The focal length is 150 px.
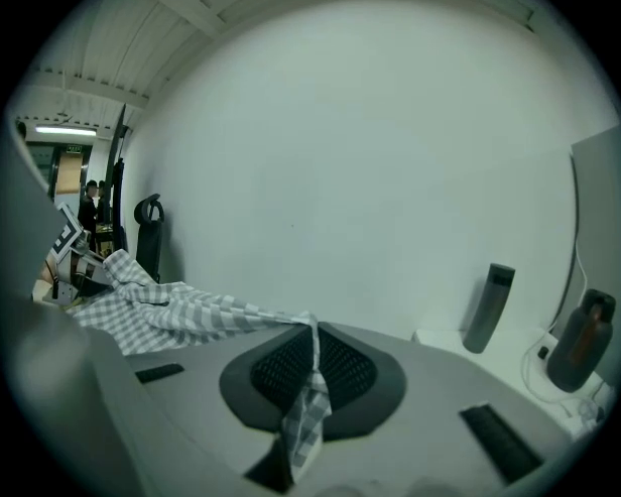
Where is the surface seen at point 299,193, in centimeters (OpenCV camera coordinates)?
(-3.2, -16.5, 43.5)

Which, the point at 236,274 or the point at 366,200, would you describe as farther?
the point at 236,274

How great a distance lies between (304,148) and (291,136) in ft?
0.232

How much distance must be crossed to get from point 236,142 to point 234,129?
0.074m

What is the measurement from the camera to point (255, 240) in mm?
513

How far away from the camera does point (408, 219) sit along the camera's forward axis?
342mm

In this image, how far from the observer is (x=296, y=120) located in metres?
0.405

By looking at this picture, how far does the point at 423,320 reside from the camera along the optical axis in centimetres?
35.4

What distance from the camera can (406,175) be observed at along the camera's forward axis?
328mm

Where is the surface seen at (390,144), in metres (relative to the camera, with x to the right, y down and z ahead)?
(0.213, -0.279, 0.328)

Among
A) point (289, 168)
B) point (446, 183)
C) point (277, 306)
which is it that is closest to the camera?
point (446, 183)

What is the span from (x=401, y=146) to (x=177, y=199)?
3.467 ft

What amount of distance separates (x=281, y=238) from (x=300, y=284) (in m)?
0.160

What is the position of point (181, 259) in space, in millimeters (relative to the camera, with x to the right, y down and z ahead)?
(-739, 65, 724)

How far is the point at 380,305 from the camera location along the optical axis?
1.299 feet

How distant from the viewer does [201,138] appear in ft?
1.870

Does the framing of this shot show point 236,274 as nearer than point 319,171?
No

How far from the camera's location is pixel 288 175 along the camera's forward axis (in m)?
0.440

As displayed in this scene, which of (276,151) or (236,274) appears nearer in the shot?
(276,151)

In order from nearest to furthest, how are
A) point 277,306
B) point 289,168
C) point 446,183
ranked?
point 446,183
point 289,168
point 277,306

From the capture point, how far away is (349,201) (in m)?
0.389

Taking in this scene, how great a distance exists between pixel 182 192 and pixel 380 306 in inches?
40.96

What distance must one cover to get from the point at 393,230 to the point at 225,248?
60.3cm
